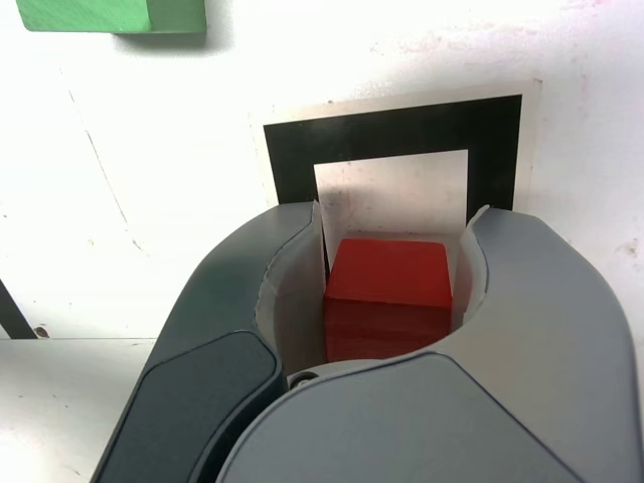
- closer to camera (the spot at 513,154 vs the spot at 123,205): the spot at 513,154
- viewer distance to the spot at 449,115: 0.15 m
- closer: the spot at 551,181 or the spot at 73,358: the spot at 551,181
- direct distance the spot at 47,103–the spot at 115,141: 0.03 m
